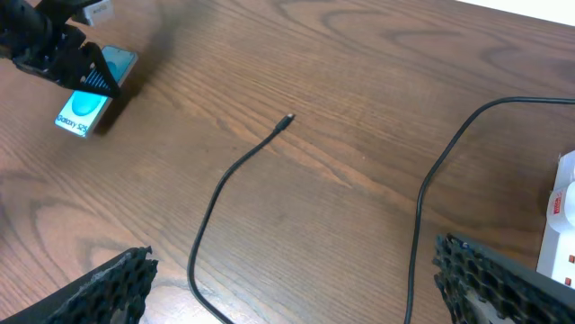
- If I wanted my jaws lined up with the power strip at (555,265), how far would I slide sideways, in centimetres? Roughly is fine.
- 25 cm to the right, approximately.
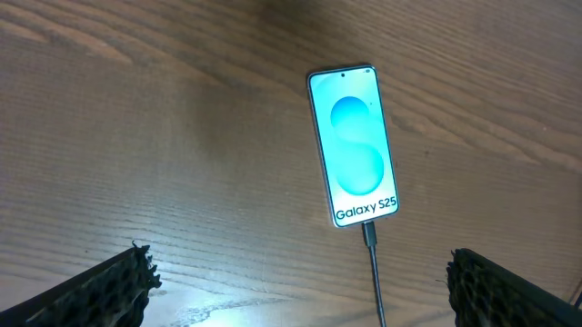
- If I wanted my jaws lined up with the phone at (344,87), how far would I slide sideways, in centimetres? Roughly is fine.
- 5 cm to the right, approximately.
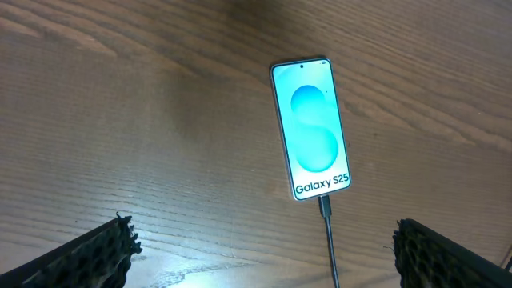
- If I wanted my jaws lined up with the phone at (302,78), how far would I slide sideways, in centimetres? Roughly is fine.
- 5 cm to the right, approximately.
